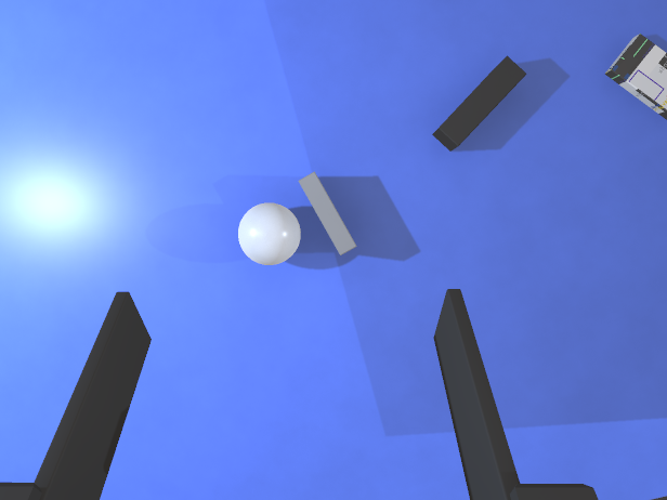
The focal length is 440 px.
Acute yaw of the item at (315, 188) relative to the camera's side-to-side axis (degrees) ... 61
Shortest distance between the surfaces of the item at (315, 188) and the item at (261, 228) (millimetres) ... 18
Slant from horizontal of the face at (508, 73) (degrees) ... 0
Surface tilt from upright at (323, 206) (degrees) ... 90
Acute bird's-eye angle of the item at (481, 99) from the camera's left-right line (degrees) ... 47
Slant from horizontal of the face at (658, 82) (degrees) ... 0
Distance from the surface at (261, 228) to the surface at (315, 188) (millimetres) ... 58
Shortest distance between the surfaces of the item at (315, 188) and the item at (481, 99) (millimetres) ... 114
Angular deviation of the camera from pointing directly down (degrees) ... 3
